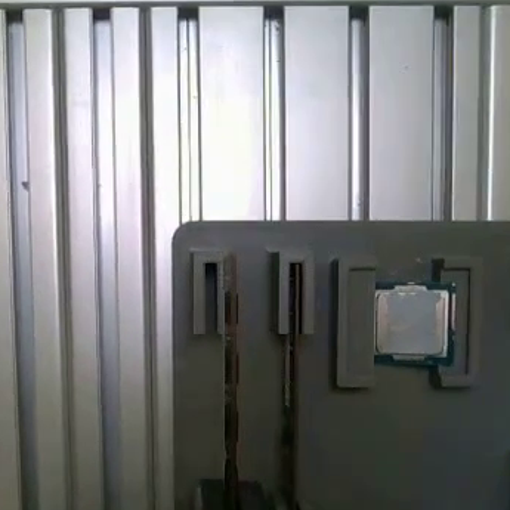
Edge to edge, the processor chip at x=414, y=314 spans 3.4 centimetres.
